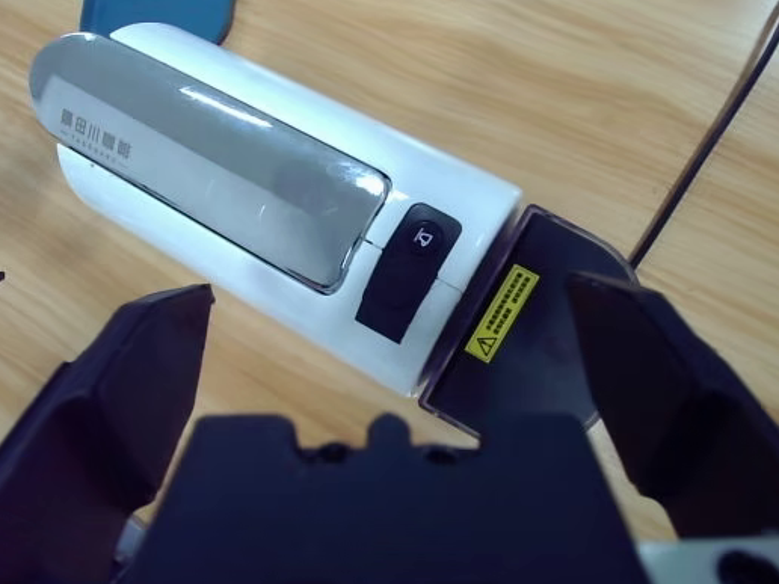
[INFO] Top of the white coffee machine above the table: 22.6cm
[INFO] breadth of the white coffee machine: 9.1cm
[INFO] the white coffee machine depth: 15.8cm
